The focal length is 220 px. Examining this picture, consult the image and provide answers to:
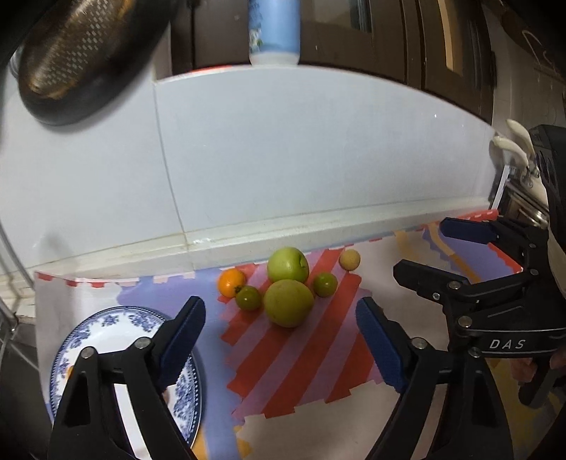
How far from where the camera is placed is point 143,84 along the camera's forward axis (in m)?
0.14

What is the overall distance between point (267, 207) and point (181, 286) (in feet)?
0.49

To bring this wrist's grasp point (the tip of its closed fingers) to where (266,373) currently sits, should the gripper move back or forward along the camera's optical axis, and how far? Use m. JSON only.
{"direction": "forward", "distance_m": 0.045}

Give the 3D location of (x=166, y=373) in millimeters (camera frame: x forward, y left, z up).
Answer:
(63, 43, -50)

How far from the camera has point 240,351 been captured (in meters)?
0.20

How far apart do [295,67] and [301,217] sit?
0.619 feet

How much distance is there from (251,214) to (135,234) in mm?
158

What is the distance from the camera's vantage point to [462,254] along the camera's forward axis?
0.949ft

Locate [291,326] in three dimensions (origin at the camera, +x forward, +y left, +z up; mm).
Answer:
(201, -11, -83)

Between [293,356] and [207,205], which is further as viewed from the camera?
[207,205]

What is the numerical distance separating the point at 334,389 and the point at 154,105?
12.81 inches

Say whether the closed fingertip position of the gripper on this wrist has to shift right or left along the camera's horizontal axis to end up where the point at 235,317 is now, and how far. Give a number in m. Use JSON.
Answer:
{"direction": "left", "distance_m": 0.050}

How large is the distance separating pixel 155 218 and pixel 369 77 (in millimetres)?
314

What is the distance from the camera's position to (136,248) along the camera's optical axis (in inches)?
9.81

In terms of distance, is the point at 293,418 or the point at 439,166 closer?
the point at 293,418

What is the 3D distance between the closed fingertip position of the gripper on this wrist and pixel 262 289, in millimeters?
133

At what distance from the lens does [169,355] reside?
0.222 ft

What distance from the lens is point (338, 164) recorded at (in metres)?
0.26

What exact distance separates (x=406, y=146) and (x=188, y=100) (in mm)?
290

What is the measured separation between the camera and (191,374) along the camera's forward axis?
16.0cm

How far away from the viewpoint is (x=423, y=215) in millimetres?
327

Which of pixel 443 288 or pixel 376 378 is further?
pixel 376 378

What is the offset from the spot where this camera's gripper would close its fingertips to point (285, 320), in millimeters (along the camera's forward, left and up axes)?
(66, -5, -41)

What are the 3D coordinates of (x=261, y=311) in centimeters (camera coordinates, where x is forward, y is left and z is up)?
(23.5, 2.1, -8.0)

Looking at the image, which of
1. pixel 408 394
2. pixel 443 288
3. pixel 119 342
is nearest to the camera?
pixel 408 394

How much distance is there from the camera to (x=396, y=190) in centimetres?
30.0

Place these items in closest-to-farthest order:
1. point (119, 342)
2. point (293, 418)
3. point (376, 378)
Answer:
point (293, 418) < point (376, 378) < point (119, 342)
